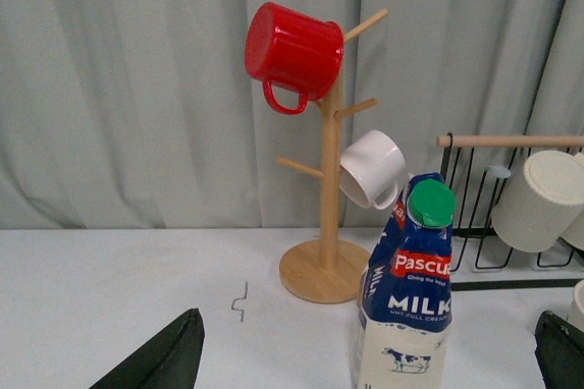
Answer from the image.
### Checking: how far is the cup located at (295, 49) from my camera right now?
approximately 34.3 centimeters

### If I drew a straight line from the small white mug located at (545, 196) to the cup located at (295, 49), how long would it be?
approximately 28.1 centimeters

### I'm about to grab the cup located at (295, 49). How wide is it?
approximately 8.8 centimeters

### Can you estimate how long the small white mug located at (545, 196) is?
approximately 12.5 centimeters

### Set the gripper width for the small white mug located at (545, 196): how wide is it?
approximately 7.6 centimeters

